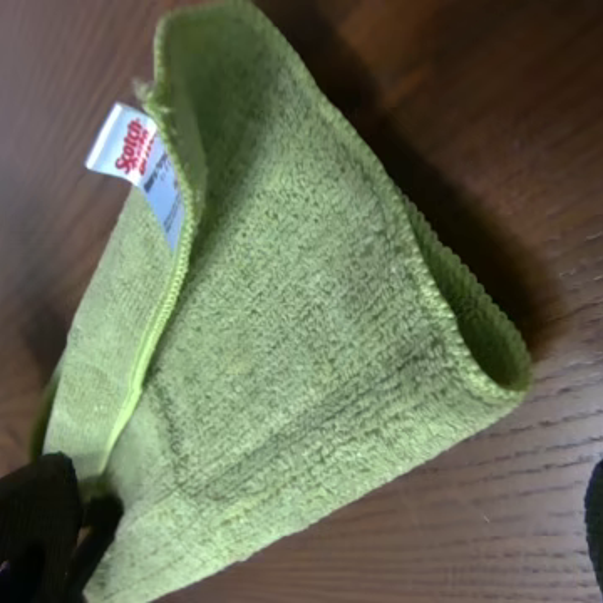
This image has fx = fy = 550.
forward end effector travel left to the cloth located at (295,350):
61 mm
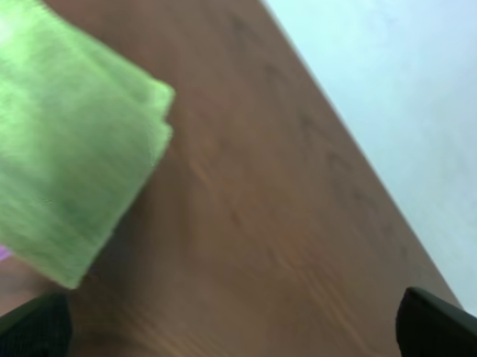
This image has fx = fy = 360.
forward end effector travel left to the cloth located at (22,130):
133 mm
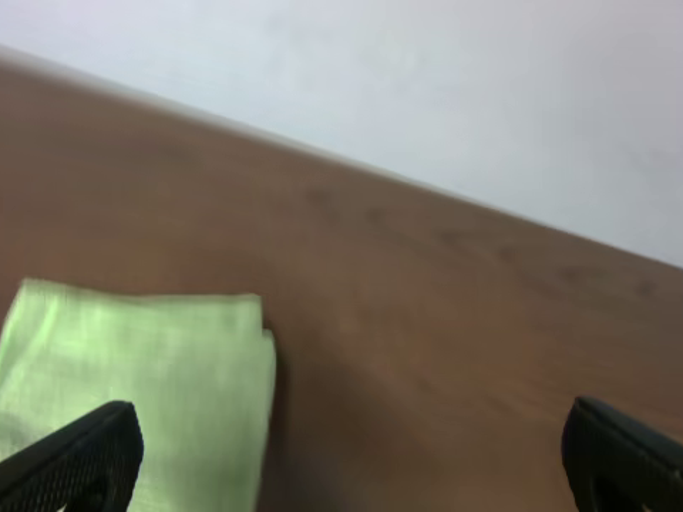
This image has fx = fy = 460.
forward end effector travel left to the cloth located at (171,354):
182 mm
